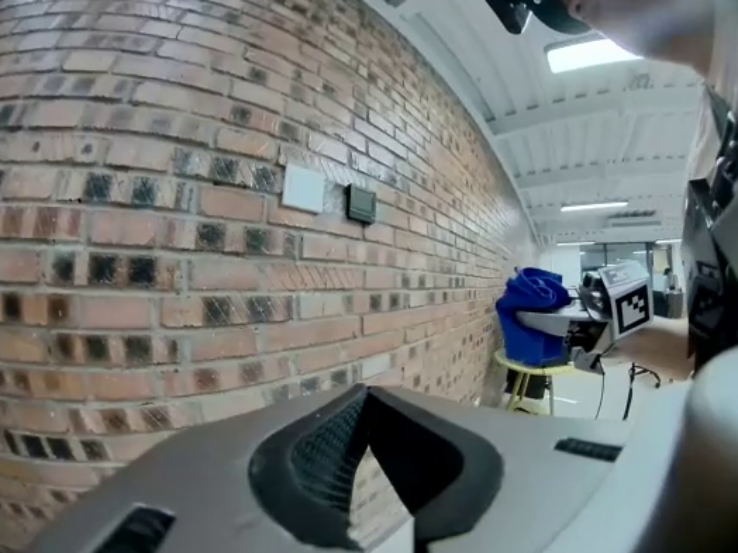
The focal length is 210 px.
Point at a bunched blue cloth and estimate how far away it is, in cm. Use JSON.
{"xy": [523, 338], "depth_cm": 22.7}
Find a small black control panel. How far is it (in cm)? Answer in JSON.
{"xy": [361, 203], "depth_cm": 51.4}
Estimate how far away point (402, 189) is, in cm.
65.1
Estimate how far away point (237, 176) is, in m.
0.333
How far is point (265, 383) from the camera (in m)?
0.374
